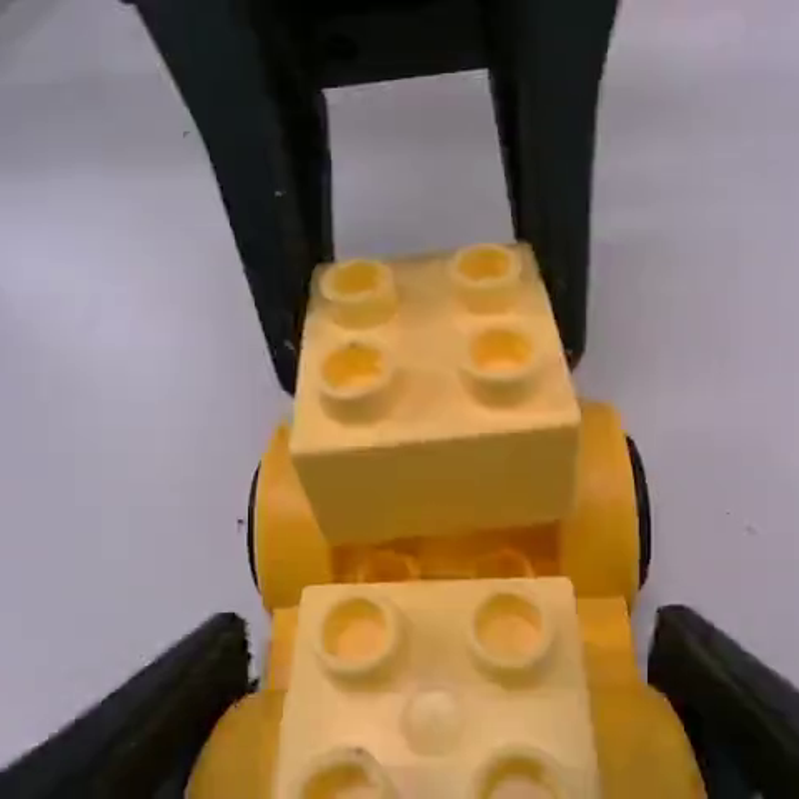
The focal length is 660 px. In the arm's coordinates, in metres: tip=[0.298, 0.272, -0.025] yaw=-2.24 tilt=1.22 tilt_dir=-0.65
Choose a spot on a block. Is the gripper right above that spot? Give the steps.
Block: pixel (438, 416)
Spot straight below the gripper: (454, 646)
Offset right in the image ≈ 0.001 m
Offset up in the image ≈ 0.011 m
Image right, in the arm's axes = (cos(yaw), sin(yaw)) = (cos(-2.24), sin(-2.24)) = (-0.620, -0.784)
Image up, in the arm's axes = (-sin(yaw), cos(yaw)) = (0.784, -0.620)
Move = offset right · image right + offset up · image up = 0.001 · (-0.620, -0.784) + 0.011 · (0.784, -0.620) = (0.008, -0.008) m
New position = tip + move = (0.298, 0.272) + (0.008, -0.008) = (0.306, 0.264) m
Distance to move = √(0.008² + (-0.008)²) = 0.011 m
Lined up (within 0.02 m)? 0.011 < 0.02, so yes
